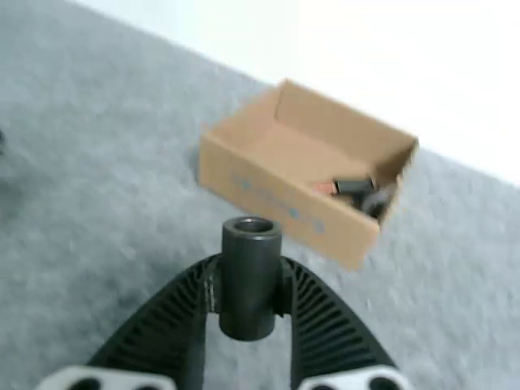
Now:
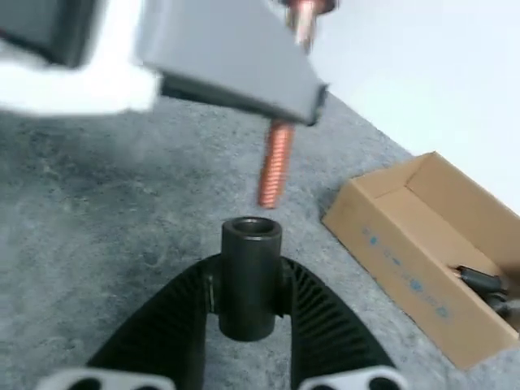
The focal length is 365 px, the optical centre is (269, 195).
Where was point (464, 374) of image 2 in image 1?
[356, 272]
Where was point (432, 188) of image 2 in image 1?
[298, 114]
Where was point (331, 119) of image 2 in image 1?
[189, 74]
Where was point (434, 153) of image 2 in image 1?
[287, 79]
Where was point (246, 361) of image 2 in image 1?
hidden
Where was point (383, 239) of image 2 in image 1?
[253, 181]
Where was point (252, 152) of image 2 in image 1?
[108, 136]
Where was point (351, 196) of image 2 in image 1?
[211, 150]
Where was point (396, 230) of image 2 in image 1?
[259, 169]
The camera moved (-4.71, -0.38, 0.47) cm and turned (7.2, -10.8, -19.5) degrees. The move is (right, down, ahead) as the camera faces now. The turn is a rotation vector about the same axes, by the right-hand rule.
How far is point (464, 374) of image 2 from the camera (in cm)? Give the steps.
Same point in image 1: (356, 272)
Lens distortion: small
Without the rotation = (356, 272) rotated by (-7.2, 10.8, 19.5) degrees = (394, 367)
Disparity in x = 394 - 464 = -70 px
Pixels from centre = 394 - 269 = 125 px
Depth = (focal length * move right - pixels from centre * move ahead) / disparity = (365 * (-4.71) - 125 * 0.47) / (-70) = (-1719.15 - 58.75) / (-70) = -1777.9 / (-70) = 25.4 cm
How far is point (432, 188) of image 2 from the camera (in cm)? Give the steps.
Same point in image 1: (298, 114)
Lens distortion: small
Without the rotation = (298, 114) rotated by (-7.2, 10.8, 19.5) degrees = (385, 184)
Disparity in x = 385 - 432 = -47 px
Pixels from centre = 385 - 269 = 116 px
Depth = (focal length * move right - pixels from centre * move ahead) / disparity = (365 * (-4.71) - 116 * 0.47) / (-47) = (-1719.15 - 54.52) / (-47) = -1773.67 / (-47) = 37.7 cm
